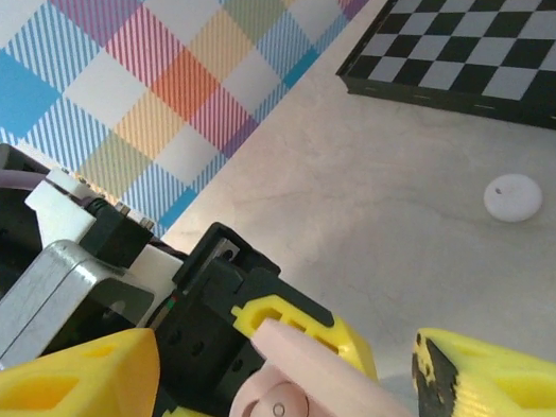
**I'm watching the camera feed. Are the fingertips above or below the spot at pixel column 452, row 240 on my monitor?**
Below.

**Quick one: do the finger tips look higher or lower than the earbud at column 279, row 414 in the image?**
Higher.

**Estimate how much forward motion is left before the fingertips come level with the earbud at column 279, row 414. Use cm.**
2 cm.

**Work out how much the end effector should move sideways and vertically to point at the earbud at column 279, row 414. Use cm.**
Left 0 cm; down 5 cm.

